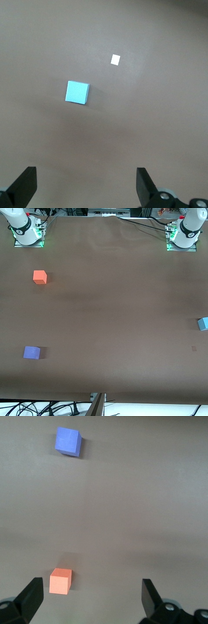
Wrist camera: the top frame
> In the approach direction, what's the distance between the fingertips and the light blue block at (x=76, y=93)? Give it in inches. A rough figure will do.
13
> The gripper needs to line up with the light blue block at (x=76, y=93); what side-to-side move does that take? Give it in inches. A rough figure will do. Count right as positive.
-2
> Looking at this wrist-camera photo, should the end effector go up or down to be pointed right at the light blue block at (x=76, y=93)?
up
